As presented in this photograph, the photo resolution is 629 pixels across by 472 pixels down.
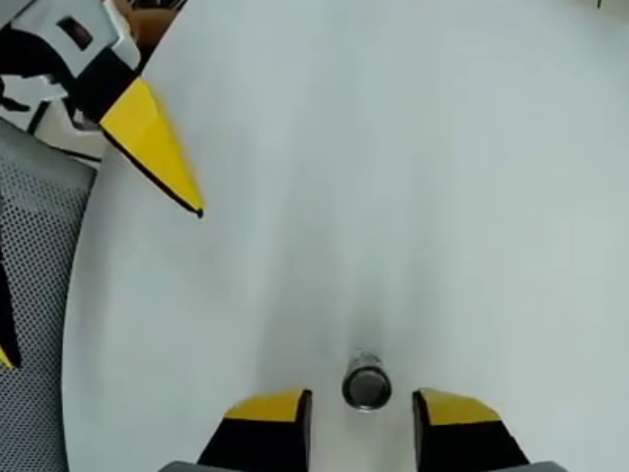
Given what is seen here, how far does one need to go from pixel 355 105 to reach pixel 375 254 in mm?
99

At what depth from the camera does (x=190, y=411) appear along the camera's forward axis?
145 millimetres

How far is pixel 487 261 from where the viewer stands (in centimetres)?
15.6

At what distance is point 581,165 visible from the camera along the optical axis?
170 mm

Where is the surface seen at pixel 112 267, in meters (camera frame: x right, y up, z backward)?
(-0.127, -0.017, -0.180)

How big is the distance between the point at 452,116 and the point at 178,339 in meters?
0.209

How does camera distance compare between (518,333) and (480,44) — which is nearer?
(518,333)

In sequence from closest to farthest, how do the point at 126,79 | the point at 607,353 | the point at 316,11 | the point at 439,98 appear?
the point at 126,79 < the point at 607,353 < the point at 439,98 < the point at 316,11

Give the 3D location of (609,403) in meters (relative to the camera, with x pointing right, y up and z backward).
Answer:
(0.168, -0.095, -0.115)

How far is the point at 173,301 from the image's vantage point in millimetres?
167

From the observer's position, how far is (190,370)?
0.153m

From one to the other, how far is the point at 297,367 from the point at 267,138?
132mm

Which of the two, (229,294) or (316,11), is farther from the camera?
(316,11)

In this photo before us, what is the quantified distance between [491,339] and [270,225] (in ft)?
0.422

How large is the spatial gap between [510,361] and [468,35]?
0.819 feet

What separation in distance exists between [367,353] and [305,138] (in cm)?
12.6

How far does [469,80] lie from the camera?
0.201 meters

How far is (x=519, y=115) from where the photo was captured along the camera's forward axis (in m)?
0.187

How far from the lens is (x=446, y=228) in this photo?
0.165m

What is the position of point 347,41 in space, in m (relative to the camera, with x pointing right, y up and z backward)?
(0.022, 0.151, -0.225)

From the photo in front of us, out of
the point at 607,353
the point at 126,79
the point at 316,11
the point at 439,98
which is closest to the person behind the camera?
the point at 126,79

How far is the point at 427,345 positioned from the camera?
0.476 ft

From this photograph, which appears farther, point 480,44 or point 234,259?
point 480,44
